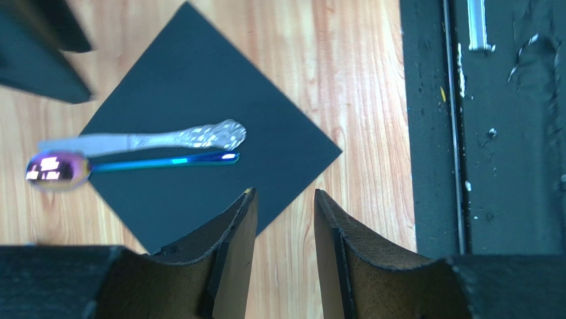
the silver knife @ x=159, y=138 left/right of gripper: Left
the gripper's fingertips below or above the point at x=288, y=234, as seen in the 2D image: Above
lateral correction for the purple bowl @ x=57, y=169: Left
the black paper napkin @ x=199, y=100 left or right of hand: Left
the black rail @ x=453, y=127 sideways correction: Right: 13.1 centimetres
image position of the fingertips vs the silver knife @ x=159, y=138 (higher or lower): Lower
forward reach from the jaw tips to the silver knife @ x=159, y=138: 10.8 centimetres
